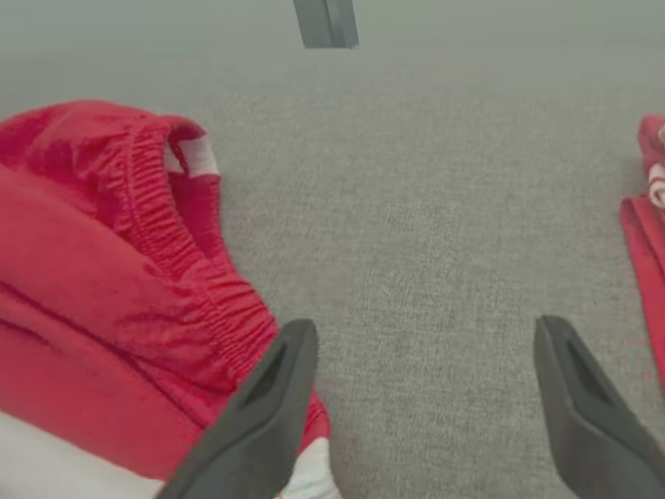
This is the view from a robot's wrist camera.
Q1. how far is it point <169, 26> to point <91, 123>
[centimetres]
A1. 57 centimetres.

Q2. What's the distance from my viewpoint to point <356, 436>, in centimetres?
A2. 16 centimetres.

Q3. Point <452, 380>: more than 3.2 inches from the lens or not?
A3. Yes.

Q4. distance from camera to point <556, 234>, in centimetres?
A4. 21 centimetres.

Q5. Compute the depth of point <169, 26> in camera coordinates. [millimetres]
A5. 743 millimetres.

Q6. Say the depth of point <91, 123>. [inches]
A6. 9 inches.

